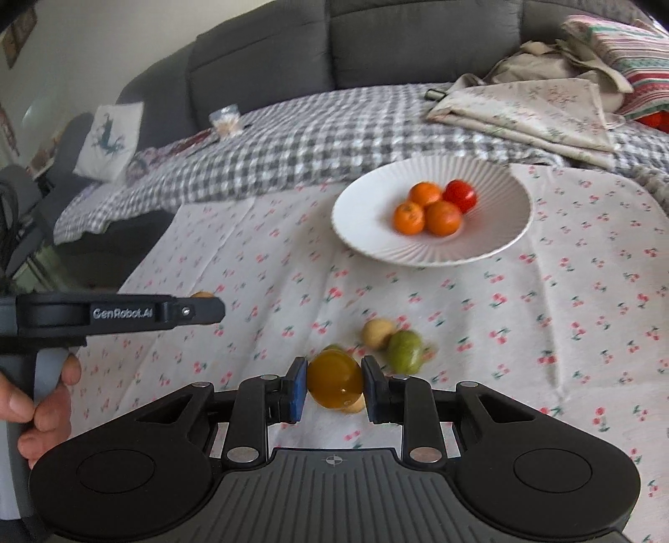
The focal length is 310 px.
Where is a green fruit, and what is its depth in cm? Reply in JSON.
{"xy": [404, 351], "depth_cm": 21.9}
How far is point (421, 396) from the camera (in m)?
0.083
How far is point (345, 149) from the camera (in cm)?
45.5
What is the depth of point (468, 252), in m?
0.262
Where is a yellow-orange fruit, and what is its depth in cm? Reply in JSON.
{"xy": [334, 378], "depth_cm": 12.5}
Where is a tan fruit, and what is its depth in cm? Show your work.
Position in the image: (376, 333)
Edges: (366, 346), (387, 319)
Apparent span = sqrt((387 - 366)^2 + (346 - 319)^2) = 34 px
Physical span ≈ 2.7 cm
Distance = focal length * physical span / apparent span = 310 * 2.7 / 34 = 24.6 cm
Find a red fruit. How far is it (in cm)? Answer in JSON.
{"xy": [460, 195], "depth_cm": 30.8}
